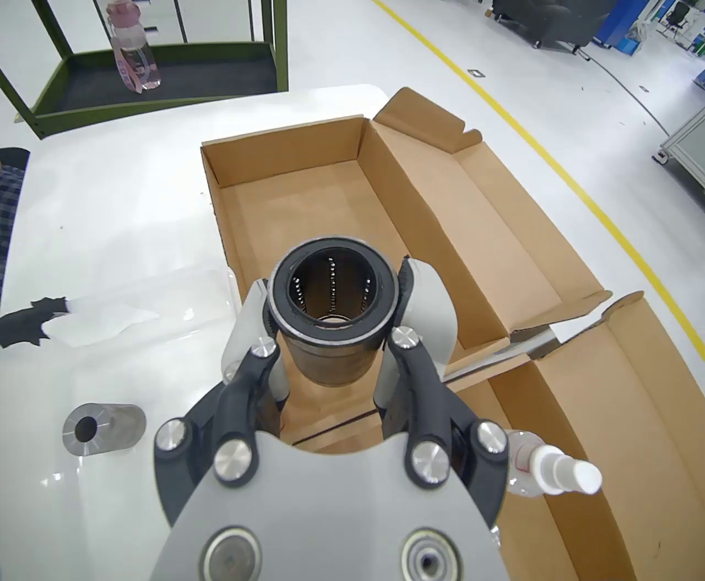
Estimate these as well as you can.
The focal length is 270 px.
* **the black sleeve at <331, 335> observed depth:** 10cm
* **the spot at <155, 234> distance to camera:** 31cm
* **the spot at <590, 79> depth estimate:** 225cm
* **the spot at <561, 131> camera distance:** 171cm
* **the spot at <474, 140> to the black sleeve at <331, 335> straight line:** 50cm
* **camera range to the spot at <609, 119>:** 193cm
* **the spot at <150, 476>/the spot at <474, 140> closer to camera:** The spot at <150, 476>
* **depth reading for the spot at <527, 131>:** 165cm
